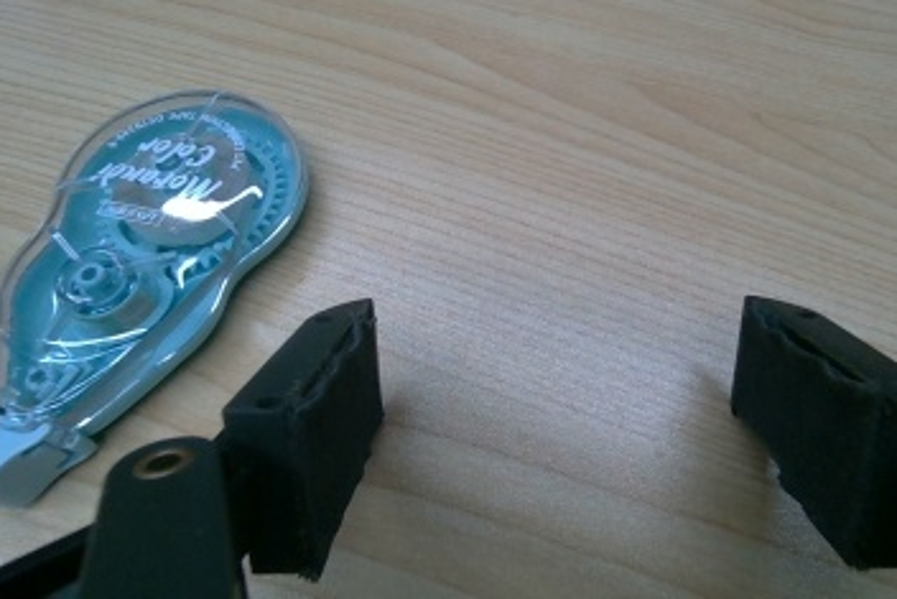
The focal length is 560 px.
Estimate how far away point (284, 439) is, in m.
0.06
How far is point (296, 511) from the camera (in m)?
0.07
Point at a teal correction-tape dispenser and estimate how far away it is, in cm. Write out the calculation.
Position in the image: (182, 187)
Edges: (33, 234), (185, 355)
Apparent span = sqrt((185 - 33)**2 + (355 - 234)**2) = 194 px
Real span ~ 4.0 cm
Distance = focal length * real span / apparent span = 560 * 4.0 / 194 = 11.5 cm
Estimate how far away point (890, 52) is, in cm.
16.5
